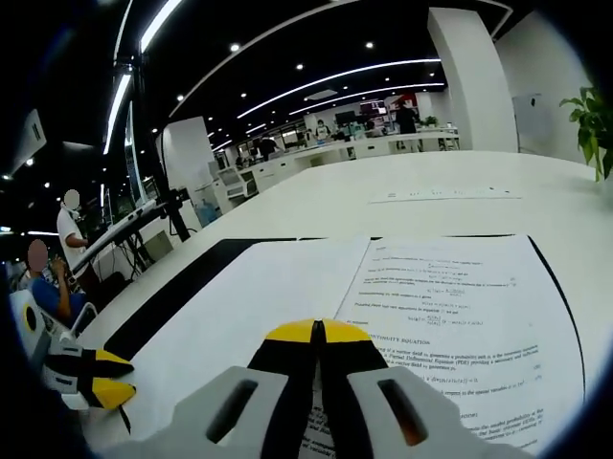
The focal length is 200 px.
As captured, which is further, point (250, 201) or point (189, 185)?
point (189, 185)

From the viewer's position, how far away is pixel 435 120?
3.822m

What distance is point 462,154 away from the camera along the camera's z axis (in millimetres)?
575

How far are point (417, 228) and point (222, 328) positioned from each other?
0.235 meters

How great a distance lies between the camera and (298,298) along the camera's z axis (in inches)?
6.40

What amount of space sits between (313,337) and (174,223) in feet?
1.923

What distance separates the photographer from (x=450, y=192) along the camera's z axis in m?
0.289

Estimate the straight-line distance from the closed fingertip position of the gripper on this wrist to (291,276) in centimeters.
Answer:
7.8

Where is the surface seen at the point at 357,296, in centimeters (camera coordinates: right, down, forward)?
(3.3, 4.7, 14.4)

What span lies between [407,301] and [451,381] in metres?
0.067

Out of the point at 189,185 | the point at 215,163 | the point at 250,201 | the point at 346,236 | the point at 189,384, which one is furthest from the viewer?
the point at 189,185

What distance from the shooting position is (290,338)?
0.275ft

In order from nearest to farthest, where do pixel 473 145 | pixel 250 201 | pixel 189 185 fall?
pixel 250 201, pixel 473 145, pixel 189 185

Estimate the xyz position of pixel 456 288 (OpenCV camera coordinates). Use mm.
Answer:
(103, 39, 116)

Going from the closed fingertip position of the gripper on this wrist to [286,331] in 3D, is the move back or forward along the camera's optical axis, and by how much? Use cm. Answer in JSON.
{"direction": "back", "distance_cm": 3.6}

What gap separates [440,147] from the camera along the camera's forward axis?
3563 mm

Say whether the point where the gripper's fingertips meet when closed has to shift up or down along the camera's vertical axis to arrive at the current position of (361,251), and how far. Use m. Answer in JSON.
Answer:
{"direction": "up", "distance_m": 0.046}

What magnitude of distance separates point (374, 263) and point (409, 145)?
179.05 inches

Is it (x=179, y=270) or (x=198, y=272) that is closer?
(x=198, y=272)

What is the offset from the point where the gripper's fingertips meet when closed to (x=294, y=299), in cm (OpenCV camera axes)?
(-2.0, -0.7, 3.8)

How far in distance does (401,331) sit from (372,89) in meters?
6.839

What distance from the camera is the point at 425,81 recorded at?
13.646 feet

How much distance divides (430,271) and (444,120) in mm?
6876

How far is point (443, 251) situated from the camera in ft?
0.510

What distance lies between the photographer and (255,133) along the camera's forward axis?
5410mm

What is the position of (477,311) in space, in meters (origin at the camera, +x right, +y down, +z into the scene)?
(0.106, 0.050, 0.092)

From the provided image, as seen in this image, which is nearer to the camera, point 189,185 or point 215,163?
point 215,163
